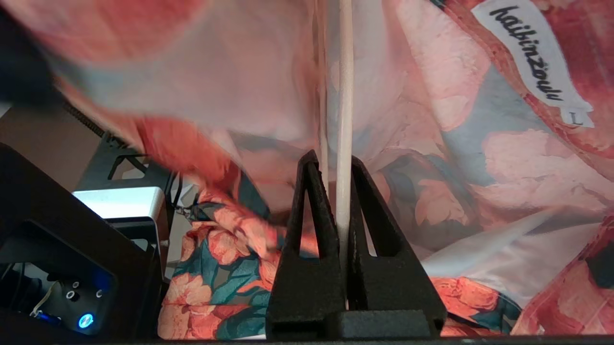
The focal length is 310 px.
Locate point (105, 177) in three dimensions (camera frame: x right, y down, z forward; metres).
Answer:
(-0.329, 0.007, 0.498)

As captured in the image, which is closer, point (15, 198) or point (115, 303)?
point (15, 198)

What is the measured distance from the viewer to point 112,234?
348 millimetres

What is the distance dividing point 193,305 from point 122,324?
87 mm

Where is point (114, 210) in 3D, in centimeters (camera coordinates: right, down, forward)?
(-28.1, 5.4, 44.5)

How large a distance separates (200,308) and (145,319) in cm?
10.8

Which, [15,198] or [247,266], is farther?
[247,266]

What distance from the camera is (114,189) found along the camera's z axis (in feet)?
1.535

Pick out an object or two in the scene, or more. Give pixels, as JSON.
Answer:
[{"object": "hanger", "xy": [345, 96]}, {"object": "shirt", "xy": [479, 168]}]

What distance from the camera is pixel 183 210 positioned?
51.8 cm

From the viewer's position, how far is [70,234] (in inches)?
11.30

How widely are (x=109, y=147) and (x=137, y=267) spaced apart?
26.3 cm

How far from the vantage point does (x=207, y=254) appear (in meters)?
0.385

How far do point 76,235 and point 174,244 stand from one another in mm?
200

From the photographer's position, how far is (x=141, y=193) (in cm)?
46.1

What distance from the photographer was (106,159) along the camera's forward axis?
52.6 centimetres

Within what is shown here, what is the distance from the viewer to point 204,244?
0.400m
